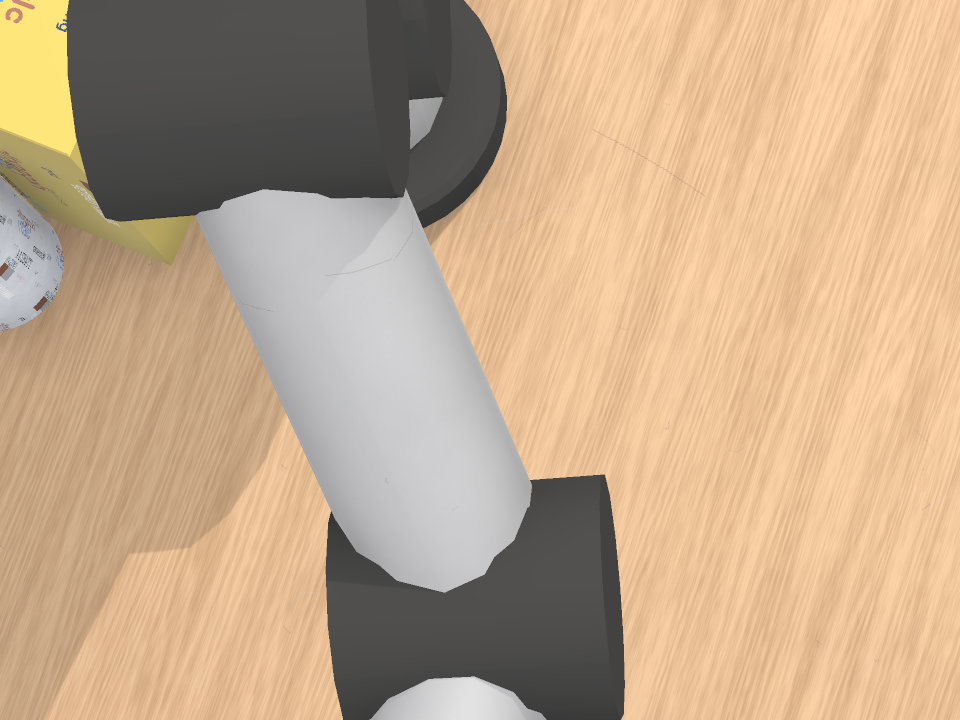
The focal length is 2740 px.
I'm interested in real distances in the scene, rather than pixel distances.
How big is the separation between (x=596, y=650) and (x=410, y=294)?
0.161 meters

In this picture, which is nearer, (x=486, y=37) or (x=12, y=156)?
(x=12, y=156)

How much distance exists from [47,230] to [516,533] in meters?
0.371

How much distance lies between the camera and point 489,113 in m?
1.332

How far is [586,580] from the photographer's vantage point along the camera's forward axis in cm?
108.2

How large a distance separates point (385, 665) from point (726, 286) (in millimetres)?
328

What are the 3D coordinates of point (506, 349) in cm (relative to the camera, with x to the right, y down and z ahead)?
(1.3, -0.5, 134.0)

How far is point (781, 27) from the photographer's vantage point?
135.9 centimetres

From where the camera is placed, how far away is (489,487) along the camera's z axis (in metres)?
1.083

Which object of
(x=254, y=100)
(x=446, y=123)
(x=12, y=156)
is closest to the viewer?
(x=254, y=100)

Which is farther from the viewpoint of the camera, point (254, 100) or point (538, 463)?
point (538, 463)

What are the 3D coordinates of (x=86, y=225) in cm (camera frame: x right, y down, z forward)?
(-19.5, -6.7, 135.9)

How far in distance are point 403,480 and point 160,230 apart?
0.316 meters

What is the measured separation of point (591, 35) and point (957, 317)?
23.1 cm

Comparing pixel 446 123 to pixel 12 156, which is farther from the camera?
pixel 446 123

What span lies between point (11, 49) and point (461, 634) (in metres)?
0.336

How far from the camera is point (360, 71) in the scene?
984mm

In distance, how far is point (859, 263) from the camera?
132.7 cm

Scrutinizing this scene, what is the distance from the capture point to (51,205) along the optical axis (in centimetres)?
134.4

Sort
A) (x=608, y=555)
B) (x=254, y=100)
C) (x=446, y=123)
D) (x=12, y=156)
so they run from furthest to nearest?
1. (x=446, y=123)
2. (x=12, y=156)
3. (x=608, y=555)
4. (x=254, y=100)

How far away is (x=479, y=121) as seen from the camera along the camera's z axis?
1331 mm

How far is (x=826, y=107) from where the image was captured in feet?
4.418

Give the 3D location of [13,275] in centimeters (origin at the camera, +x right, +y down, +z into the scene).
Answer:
(-22.4, -4.1, 131.3)
